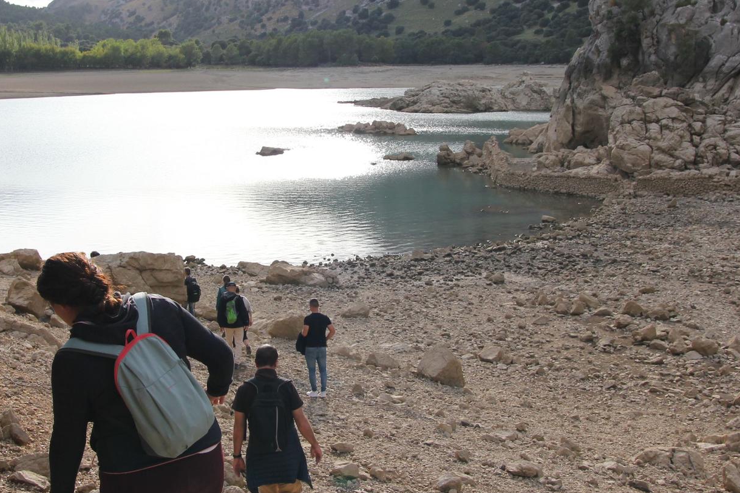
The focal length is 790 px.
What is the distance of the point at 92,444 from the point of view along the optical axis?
309cm

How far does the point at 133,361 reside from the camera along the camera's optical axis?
2.95m

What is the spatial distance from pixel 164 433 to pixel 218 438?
287 mm

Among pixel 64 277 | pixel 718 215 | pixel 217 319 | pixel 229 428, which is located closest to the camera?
pixel 64 277

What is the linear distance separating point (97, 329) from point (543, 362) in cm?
938

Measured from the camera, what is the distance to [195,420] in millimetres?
3028

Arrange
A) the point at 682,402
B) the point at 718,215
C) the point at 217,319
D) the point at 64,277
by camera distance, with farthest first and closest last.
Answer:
the point at 718,215, the point at 217,319, the point at 682,402, the point at 64,277

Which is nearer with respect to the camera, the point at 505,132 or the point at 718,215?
the point at 718,215

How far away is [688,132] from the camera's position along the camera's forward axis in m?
31.2

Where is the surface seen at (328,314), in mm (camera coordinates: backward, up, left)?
(-14513, -1236, 761)

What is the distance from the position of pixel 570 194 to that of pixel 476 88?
156 ft

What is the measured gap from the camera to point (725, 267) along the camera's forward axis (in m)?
17.2

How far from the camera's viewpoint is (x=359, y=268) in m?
19.6

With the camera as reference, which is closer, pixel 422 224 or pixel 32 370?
pixel 32 370

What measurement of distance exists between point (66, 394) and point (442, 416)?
6.44 m

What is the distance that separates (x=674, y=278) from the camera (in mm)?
16654

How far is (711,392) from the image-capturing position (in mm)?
10285

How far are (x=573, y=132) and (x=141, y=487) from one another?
36.6 metres

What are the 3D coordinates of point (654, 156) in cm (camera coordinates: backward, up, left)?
(-3074, 344, -1084)

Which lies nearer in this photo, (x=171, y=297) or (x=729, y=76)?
(x=171, y=297)

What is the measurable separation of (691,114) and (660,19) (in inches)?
241

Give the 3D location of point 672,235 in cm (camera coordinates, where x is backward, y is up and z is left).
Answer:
(-2162, 32, -805)

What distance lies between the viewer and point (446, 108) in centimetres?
7442
